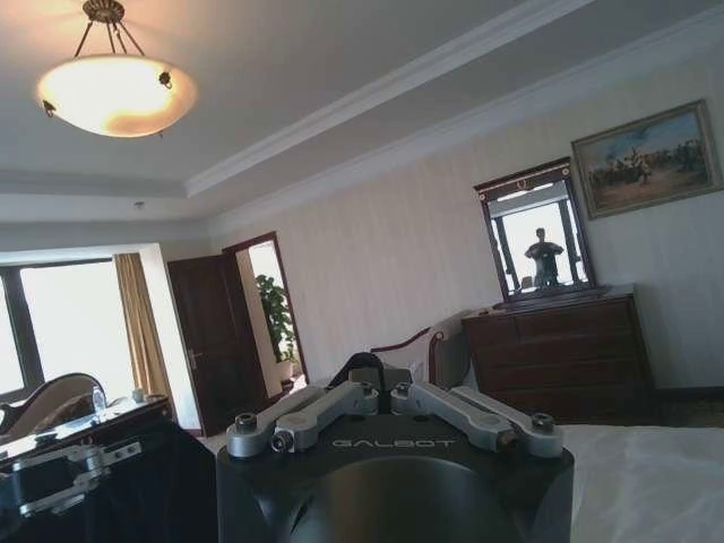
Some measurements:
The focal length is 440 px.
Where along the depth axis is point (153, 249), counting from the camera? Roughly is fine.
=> Approx. 16 ft
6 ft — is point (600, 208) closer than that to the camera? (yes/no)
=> No
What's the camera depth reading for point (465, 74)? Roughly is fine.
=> Approx. 9 ft
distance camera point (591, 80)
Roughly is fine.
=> Approx. 10 ft
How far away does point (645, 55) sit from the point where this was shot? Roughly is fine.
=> Approx. 10 ft
